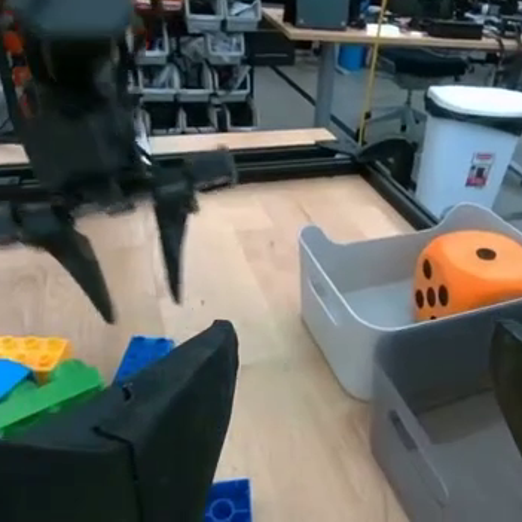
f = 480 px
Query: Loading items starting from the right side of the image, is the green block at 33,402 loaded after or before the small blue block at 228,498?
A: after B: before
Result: A: after
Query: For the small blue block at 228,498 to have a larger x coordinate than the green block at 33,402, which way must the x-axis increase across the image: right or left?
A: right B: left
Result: A: right
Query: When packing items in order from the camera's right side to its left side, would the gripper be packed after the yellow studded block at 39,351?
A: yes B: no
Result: B: no
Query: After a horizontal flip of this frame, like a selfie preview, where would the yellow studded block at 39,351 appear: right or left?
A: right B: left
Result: A: right
